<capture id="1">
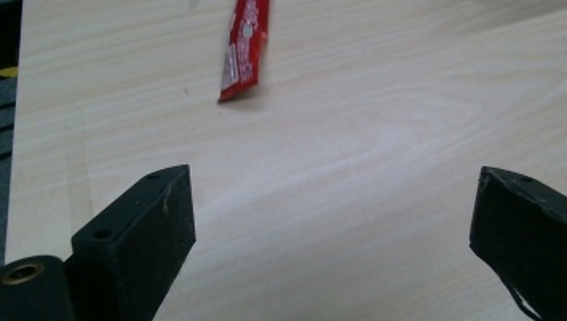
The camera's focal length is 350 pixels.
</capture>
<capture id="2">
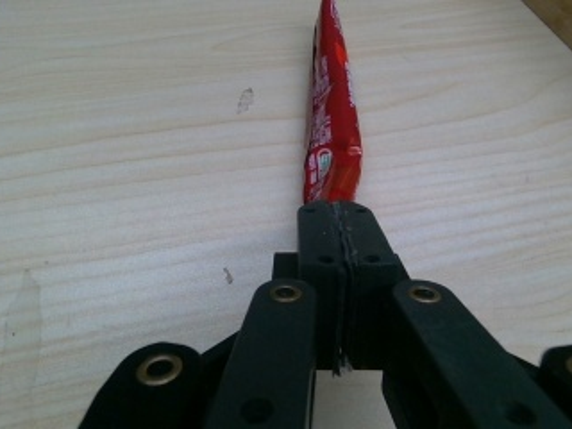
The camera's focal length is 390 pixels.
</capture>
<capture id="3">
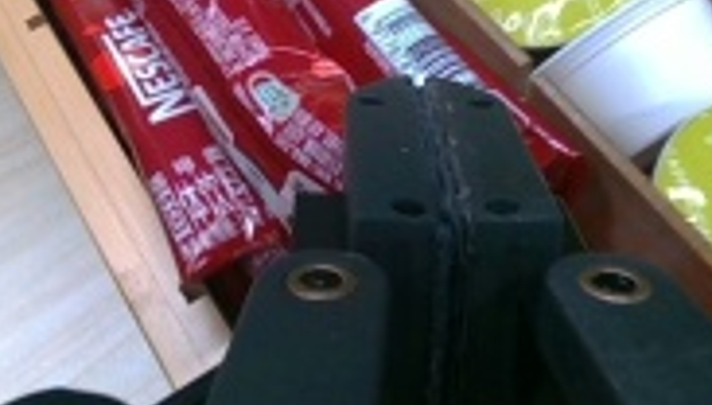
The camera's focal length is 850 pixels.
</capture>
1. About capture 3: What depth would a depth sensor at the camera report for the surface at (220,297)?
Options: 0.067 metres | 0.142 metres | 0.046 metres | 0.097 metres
0.142 metres
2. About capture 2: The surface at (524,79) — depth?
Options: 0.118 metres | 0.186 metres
0.186 metres
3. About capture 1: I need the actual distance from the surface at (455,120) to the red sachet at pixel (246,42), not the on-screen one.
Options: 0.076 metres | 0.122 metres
0.122 metres
